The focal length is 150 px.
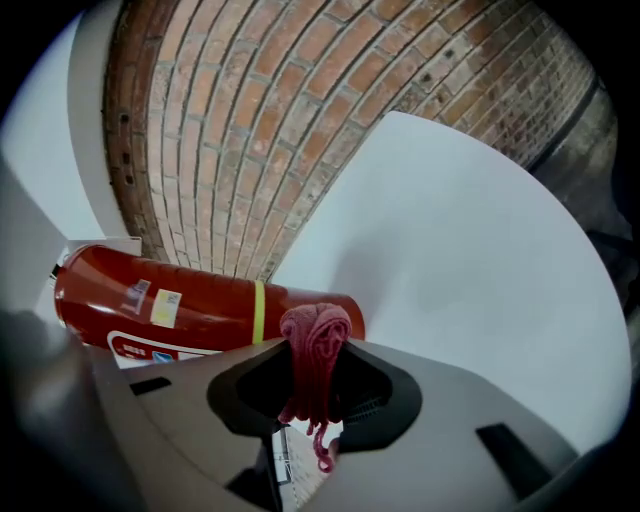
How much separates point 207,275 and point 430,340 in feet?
0.819

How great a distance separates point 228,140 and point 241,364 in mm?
431

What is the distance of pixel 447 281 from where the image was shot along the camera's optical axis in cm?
12.5

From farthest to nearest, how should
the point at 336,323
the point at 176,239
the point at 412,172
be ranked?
1. the point at 176,239
2. the point at 412,172
3. the point at 336,323

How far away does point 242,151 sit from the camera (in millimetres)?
296

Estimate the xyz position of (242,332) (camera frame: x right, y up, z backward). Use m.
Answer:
(-0.068, -0.063, -0.127)

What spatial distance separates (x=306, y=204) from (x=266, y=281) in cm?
51.5

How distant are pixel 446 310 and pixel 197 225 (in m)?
0.669

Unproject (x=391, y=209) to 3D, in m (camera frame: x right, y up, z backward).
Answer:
(0.115, 0.083, -0.207)

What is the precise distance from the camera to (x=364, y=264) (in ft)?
0.769

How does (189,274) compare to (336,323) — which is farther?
(189,274)

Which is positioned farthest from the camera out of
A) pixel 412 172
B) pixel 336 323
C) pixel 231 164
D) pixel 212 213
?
pixel 212 213

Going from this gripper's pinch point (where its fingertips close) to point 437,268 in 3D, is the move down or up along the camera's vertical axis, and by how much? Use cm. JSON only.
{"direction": "up", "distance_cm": 4.9}

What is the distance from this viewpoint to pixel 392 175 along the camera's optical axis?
8.43 inches

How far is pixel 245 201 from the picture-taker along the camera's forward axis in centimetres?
41.2

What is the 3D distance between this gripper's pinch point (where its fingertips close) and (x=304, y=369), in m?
0.024

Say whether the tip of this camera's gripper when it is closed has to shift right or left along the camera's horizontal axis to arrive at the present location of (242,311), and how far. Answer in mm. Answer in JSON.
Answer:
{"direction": "left", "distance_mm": 64}

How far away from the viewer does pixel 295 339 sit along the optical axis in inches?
3.59

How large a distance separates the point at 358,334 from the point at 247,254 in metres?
0.558

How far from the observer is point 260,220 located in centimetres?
47.7

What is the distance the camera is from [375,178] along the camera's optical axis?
249 mm

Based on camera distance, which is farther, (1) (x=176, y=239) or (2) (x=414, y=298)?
(1) (x=176, y=239)

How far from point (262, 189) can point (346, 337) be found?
427mm

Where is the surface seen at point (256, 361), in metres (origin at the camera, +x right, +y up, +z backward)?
(-0.030, -0.049, -0.066)

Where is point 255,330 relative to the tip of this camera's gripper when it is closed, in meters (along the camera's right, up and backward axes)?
(-0.050, -0.010, -0.026)

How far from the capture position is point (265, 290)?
16.9 centimetres

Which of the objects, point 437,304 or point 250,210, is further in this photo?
point 250,210
